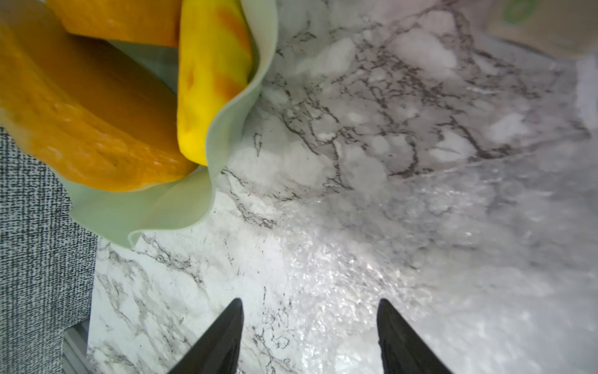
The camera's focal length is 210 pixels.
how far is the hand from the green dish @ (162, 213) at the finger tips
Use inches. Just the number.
3.5
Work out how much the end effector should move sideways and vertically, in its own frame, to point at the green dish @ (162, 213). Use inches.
3.1 left; 1.0 up
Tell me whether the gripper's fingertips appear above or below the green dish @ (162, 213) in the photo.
below
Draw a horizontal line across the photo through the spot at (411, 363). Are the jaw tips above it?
yes
